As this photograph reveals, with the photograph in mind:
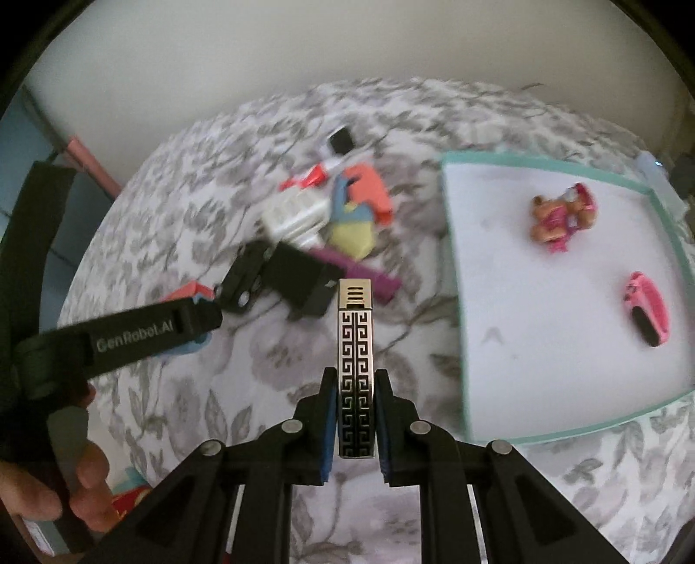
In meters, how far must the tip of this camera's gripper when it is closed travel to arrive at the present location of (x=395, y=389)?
0.05

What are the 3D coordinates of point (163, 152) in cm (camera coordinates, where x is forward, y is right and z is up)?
(51.8, -53.0, 43.3)

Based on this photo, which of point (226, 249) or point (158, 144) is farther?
point (158, 144)

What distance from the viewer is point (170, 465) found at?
0.18 m

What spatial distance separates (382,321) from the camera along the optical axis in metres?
0.19

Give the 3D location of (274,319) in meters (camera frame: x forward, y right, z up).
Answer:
(0.213, -0.063, -0.011)

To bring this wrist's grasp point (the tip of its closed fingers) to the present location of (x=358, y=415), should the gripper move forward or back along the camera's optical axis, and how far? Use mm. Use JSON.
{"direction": "back", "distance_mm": 28}

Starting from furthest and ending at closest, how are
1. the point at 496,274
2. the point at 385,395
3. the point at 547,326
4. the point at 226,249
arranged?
the point at 226,249
the point at 496,274
the point at 547,326
the point at 385,395

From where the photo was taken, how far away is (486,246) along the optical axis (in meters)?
0.19

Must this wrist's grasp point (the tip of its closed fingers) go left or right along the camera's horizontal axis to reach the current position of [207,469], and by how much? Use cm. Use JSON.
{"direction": "left", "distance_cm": 4.0}

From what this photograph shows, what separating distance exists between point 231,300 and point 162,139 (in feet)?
3.00

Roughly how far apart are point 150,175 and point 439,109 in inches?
25.77

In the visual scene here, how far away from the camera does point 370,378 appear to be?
107 millimetres

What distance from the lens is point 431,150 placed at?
248 millimetres

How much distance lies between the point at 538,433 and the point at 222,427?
9.37 inches

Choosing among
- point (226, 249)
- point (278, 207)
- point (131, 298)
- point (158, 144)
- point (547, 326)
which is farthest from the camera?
point (158, 144)

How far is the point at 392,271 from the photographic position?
20.5 centimetres

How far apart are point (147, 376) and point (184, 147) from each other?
54.7 centimetres

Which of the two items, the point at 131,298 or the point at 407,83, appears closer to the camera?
the point at 131,298

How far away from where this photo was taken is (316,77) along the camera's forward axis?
0.41 m

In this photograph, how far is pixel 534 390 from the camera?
5.60 inches

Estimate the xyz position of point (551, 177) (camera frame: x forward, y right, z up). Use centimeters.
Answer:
(19.1, 20.1, 13.0)

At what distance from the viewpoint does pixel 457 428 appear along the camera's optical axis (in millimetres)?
150

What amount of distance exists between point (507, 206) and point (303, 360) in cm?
21.7

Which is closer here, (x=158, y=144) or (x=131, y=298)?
(x=131, y=298)

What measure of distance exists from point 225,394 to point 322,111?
0.42 metres

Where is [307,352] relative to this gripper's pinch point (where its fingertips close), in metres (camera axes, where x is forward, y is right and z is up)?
(0.066, -0.034, 0.002)
